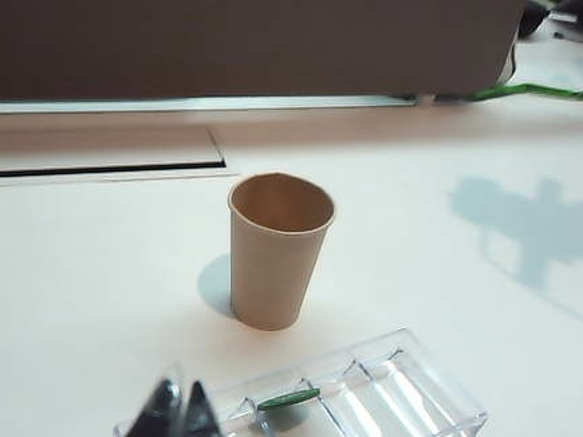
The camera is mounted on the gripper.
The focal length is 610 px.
(1) How far is it from the fingertips to the tray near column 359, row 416? Roughly is fine.
Solution: 31 cm in a straight line.
(2) Lateral offset direction of the cup relative to the TCP: left or right?
Solution: Looks like right.
(3) how far forward along the approach axis is the cup relative to the finger tips
Roughly is fine.
Solution: 24 cm.
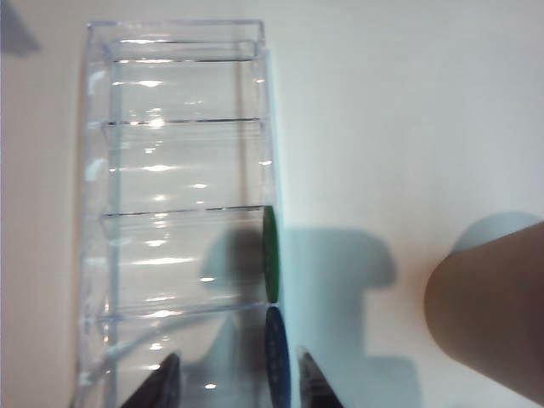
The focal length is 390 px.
(4) How far is it from the fingertips to the cup near column 489, row 315? Roughly is fine.
Solution: 8 cm in a straight line.
(5) how far forward along the approach axis is the green chip near column 270, row 253 relative to the finger tips
Roughly is fine.
Solution: 5 cm.
